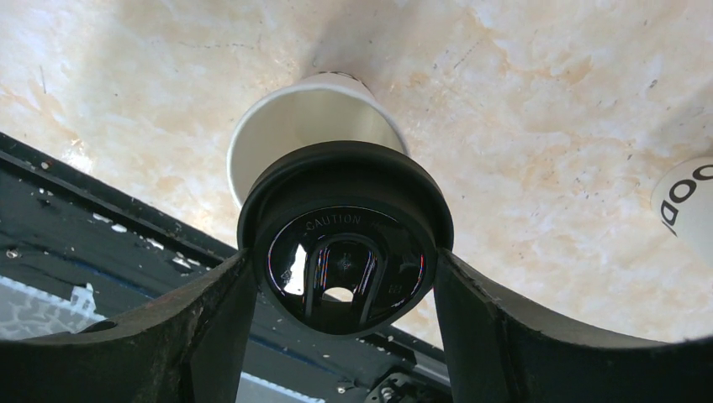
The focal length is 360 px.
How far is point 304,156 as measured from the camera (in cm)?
12.5

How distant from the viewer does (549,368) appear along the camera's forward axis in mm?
60

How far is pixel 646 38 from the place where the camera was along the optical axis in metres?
0.24

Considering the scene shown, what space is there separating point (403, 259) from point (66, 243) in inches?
13.25

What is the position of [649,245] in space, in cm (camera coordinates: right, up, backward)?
(26.9, -3.8, -33.0)

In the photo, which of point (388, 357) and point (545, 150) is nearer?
point (545, 150)

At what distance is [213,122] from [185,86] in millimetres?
30

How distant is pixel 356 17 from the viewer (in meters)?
0.24

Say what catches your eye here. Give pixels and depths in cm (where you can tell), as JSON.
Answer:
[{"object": "black rail", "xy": [101, 218], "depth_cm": 31.3}, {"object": "open cup", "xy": [294, 126]}, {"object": "counter", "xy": [546, 126], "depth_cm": 27.4}, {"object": "black lid", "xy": [345, 193], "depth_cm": 12.1}]

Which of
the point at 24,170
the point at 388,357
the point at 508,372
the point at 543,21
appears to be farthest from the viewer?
the point at 388,357

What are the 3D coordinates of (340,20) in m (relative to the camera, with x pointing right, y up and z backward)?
(-0.010, 0.120, -0.237)

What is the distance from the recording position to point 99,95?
0.26 metres

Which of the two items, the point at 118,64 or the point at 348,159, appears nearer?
the point at 348,159

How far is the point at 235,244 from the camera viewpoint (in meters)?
0.33

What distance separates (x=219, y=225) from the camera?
1.043ft

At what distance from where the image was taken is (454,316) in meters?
0.12

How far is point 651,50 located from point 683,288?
251 millimetres

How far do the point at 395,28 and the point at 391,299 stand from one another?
181 millimetres
